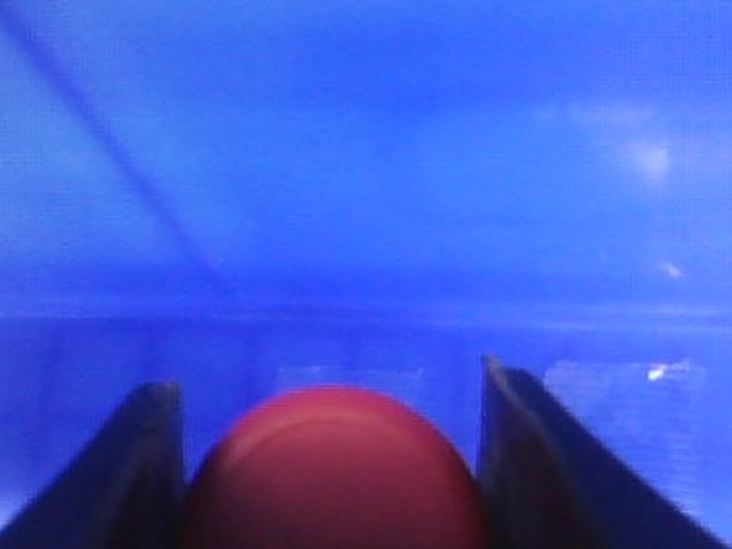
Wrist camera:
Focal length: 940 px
how far is it pixel (x=444, y=187) to pixel (x=29, y=139)
In centimeters, please.
Answer: 5.3 cm
Tell me how far into the scene pixel (x=209, y=347) sits, measured from the camera. In centimeters, please.
Answer: 19.2 cm
What depth would a depth sensor at the camera report for pixel (x=2, y=339) (centimeters)?
Answer: 19.7 cm
Pixel (x=210, y=463) — depth (centimeters)?
Answer: 11.1 cm
Estimate the distance from the camera to pixel (x=81, y=365). In centimeters, please.
Answer: 19.4 cm
Based on this photo, what's the distance between pixel (x=81, y=365) and pixel (x=632, y=10) (centimeters)?
Answer: 14.3 cm
Distance of pixel (x=29, y=139) from the lens (centimeters)?
Answer: 11.7 cm
distance from camera to pixel (x=632, y=10) (centimeters)?
Answer: 8.5 cm
